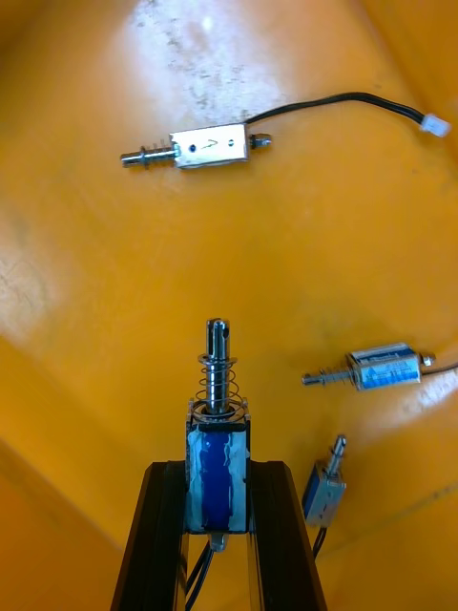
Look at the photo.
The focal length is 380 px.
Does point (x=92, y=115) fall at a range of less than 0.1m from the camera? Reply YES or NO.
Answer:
NO.
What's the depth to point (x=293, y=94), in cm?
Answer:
Approx. 15.3cm.
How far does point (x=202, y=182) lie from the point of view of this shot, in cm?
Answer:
Approx. 16.5cm.
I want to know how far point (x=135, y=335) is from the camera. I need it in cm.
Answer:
Approx. 18.7cm.
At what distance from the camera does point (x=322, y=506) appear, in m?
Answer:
Approx. 0.191m.
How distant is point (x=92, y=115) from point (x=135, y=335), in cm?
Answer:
Approx. 10.2cm.
